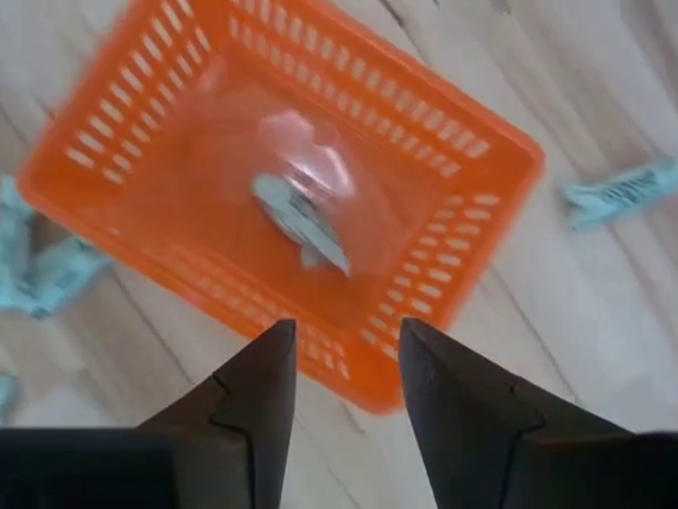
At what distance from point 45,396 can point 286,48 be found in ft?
0.613

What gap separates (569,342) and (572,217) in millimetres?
62

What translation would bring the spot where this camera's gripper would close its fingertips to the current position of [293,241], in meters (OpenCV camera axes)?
(-0.024, -0.025, 0.101)

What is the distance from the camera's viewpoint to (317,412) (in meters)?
0.216

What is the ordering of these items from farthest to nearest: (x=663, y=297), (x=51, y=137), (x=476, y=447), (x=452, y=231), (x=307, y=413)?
(x=663, y=297)
(x=307, y=413)
(x=452, y=231)
(x=51, y=137)
(x=476, y=447)

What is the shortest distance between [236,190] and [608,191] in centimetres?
17.2

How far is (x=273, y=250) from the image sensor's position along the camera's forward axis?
0.689 ft

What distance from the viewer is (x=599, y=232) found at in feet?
0.774

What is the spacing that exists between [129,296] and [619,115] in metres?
0.254

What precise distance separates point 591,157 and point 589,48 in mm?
54

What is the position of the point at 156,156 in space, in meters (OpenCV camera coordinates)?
(-0.083, -0.045, 0.203)

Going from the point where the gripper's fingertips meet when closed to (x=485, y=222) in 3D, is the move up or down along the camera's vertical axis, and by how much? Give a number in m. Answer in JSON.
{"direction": "up", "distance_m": 0.031}

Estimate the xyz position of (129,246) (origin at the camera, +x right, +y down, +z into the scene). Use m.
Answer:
(-0.073, -0.003, 0.154)

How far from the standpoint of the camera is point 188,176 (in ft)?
0.675

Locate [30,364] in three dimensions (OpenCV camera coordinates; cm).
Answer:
(-14.0, 5.0, 19.8)

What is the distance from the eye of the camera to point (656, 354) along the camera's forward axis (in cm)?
24.0

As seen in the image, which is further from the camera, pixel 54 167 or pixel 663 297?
pixel 663 297

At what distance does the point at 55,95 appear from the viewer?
0.656 ft

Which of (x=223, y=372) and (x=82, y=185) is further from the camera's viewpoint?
(x=82, y=185)

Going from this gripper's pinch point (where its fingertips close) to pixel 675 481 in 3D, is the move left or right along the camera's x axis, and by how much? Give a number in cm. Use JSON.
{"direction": "right", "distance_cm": 2.5}

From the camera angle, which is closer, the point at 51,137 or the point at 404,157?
the point at 51,137

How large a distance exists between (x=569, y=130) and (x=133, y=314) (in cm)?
22.8

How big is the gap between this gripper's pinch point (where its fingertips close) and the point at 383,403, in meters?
0.061

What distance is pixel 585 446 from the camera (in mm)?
49

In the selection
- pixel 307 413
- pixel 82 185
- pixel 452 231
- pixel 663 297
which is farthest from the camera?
pixel 663 297

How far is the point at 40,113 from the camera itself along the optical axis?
199mm

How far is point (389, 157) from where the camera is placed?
21.8 cm
